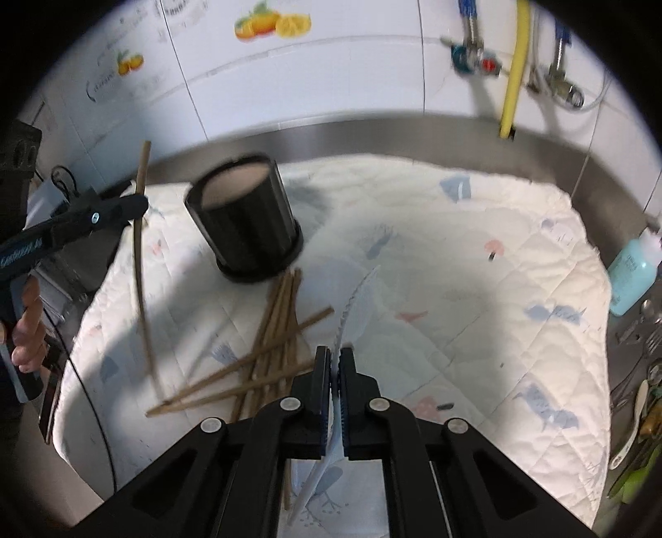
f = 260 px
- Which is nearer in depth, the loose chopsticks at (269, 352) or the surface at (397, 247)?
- The loose chopsticks at (269, 352).
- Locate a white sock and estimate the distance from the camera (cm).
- White sock not found.
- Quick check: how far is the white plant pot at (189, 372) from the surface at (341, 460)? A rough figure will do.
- No white plant pot visible.
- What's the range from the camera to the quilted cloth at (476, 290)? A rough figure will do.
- 23 centimeters.
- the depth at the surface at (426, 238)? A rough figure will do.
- 28 centimeters.
